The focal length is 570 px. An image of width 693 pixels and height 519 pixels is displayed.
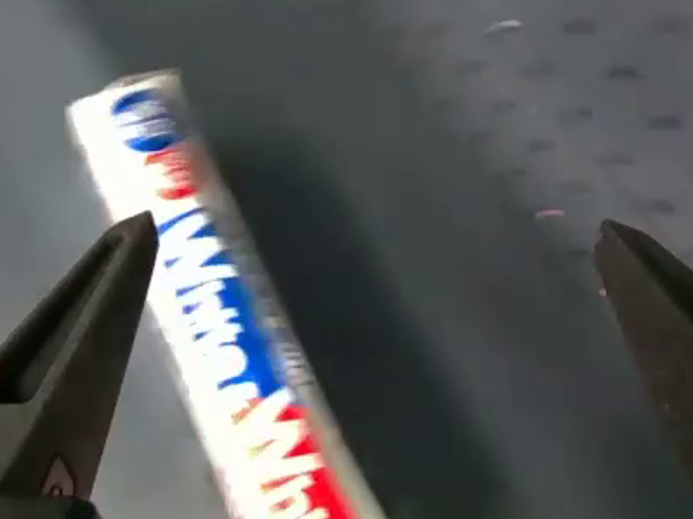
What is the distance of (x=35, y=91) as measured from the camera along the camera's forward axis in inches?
10.16

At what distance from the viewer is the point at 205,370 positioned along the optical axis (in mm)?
168

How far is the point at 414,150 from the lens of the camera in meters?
0.283

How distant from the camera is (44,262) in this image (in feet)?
0.738

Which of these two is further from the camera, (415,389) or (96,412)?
(415,389)

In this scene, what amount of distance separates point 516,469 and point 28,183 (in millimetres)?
238

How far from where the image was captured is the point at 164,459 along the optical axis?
0.202 metres

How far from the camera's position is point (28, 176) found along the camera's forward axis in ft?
0.792

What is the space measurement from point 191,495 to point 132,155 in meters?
0.120

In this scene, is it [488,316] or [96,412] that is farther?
[488,316]

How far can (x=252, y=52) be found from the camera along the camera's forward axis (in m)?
0.289

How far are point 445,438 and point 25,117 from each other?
23.2 centimetres

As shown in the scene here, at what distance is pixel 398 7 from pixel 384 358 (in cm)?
17.5

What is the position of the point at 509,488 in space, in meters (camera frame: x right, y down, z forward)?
(0.065, 0.092, 0.230)

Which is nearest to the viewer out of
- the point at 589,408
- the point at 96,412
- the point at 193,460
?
the point at 96,412

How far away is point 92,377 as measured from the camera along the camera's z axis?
0.288 feet

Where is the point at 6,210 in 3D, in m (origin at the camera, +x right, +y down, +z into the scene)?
(-0.142, -0.020, 0.232)

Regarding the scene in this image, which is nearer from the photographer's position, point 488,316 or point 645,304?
point 645,304

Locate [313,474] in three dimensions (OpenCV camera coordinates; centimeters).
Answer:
(-1.0, 6.1, 16.1)

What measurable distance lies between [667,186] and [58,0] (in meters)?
0.294

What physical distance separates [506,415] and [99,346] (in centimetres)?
19.2

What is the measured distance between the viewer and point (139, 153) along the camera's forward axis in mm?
191

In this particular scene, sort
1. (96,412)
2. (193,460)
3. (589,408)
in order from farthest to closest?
(589,408), (193,460), (96,412)
